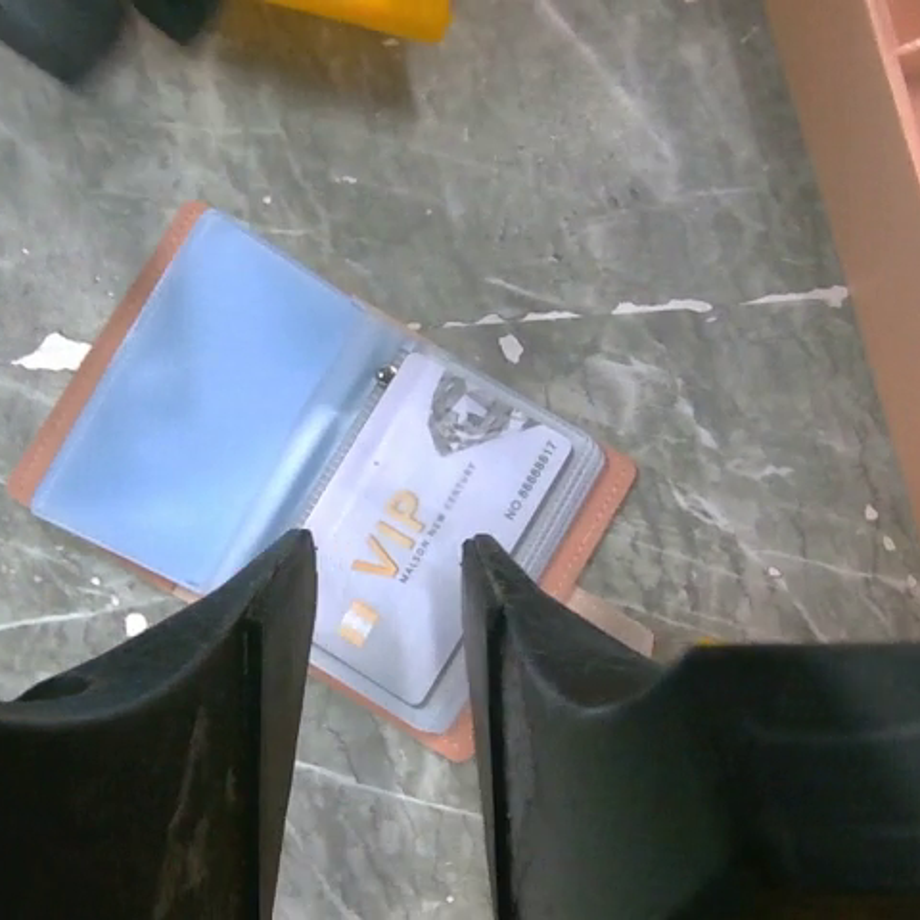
Measured at the fingertips, my distance to the card holder near (x=221, y=420) is 84 millimetres.
The white credit card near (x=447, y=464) has a depth from the camera of 213 millimetres.
The side of the gripper that the white credit card is on is the right.
